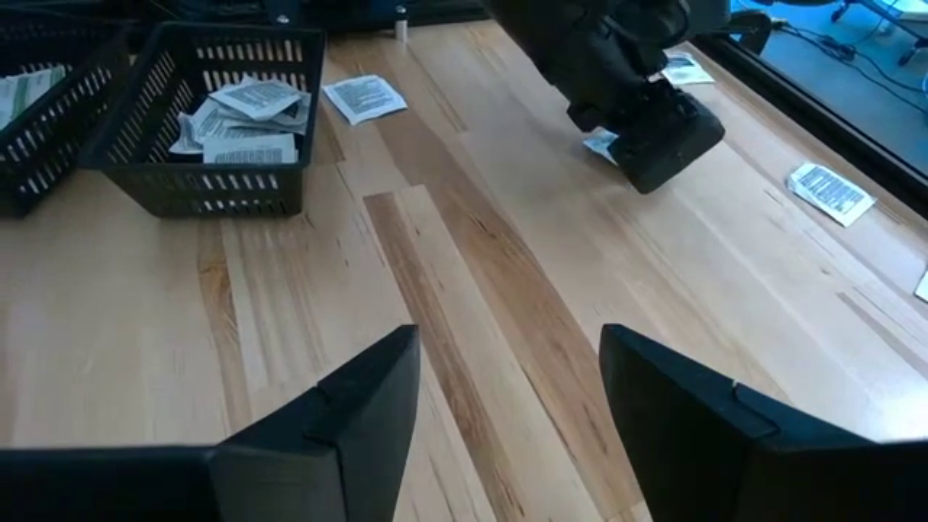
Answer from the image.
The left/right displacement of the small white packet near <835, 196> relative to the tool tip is 27.6 centimeters to the right.
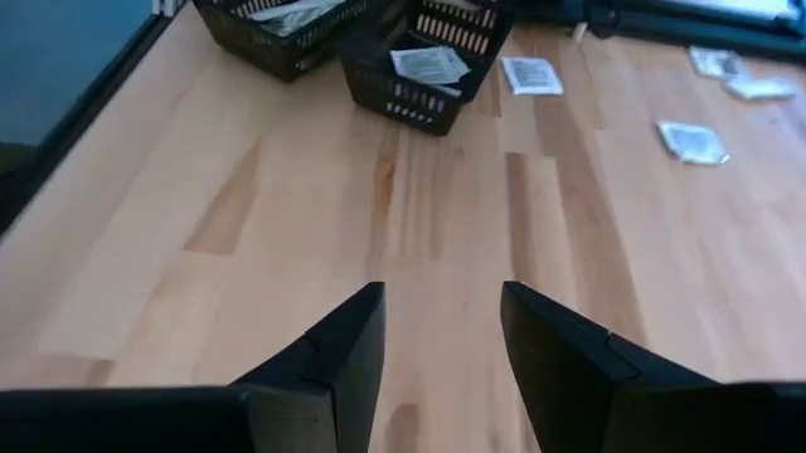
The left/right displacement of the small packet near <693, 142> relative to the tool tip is 25.5 centimeters to the right.
